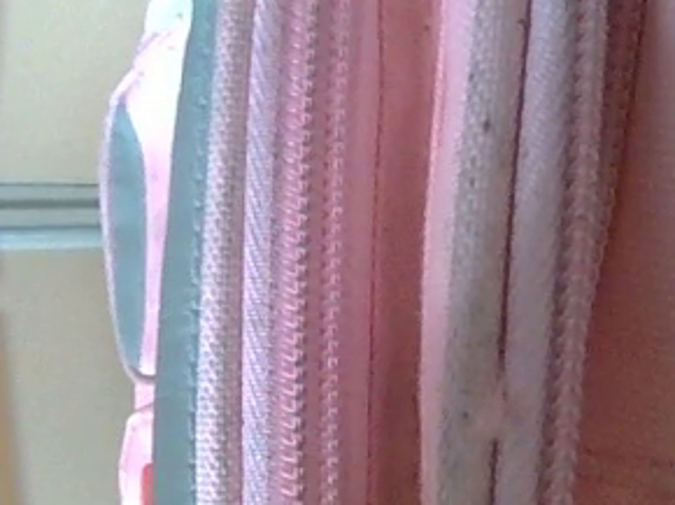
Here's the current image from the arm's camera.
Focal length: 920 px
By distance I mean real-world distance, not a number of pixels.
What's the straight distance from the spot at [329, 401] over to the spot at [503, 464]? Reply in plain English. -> Roughly 0.026 m in a straight line.
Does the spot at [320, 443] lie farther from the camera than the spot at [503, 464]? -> Yes.
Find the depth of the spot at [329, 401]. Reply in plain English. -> The camera is 0.090 m from the spot at [329, 401].
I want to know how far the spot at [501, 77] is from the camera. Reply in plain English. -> Around 0.071 m.
